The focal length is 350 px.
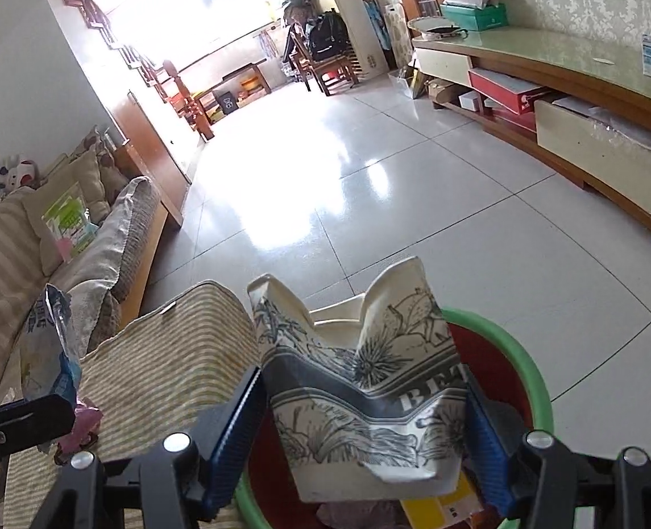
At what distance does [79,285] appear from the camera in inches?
36.66

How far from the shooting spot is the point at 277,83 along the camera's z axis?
4.08m

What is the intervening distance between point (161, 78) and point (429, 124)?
291.4 centimetres

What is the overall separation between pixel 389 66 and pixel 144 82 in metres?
2.03

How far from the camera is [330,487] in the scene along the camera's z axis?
75 millimetres

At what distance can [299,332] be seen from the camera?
107mm

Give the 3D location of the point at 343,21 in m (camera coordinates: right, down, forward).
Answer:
(0.095, -1.961, 2.333)

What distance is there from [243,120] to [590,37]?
3.17 meters

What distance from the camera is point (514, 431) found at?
0.236 feet

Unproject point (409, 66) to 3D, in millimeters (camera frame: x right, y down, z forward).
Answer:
(495, -1255, 1913)

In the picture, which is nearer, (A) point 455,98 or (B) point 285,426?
(B) point 285,426

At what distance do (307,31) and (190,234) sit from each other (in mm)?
1962

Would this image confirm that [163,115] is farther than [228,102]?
No

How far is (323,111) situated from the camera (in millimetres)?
2386

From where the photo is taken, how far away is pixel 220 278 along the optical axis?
131.8 cm

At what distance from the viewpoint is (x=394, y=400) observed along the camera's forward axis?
9.3 centimetres

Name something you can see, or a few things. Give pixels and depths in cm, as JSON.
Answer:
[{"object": "green-rimmed trash bin", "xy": [526, 364], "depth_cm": 21.1}, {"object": "floral carton", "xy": [367, 387], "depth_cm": 9.7}]
